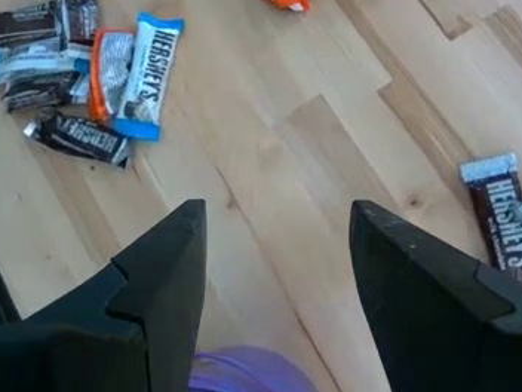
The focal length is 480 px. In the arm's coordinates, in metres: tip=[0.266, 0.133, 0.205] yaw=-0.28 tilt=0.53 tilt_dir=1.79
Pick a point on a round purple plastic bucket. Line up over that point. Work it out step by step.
Round purple plastic bucket: pixel (226, 377)
Going straight down, the gripper lands at: (351, 208)
Gap right in the picture ≈ -0.054 m
Gap up in the picture ≈ -0.078 m
Picture right, in the arm's axes = (cos(yaw), sin(yaw)) = (cos(-0.28), sin(-0.28)) = (0.961, -0.276)
Picture up, in the arm's axes = (-sin(yaw), cos(yaw)) = (0.276, 0.961)
Move = gap right × picture right + gap up × picture up = -0.054 × (0.961, -0.276) + (-0.078) × (0.276, 0.961) = (-0.073, -0.060) m
Goal = tip + move = (0.266, 0.133) + (-0.073, -0.060) = (0.193, 0.073) m
Distance to move = √((-0.073)² + (-0.060)²) = 0.094 m
Lined up already (within 0.02 m)? 0.094 ≥ 0.02, so no
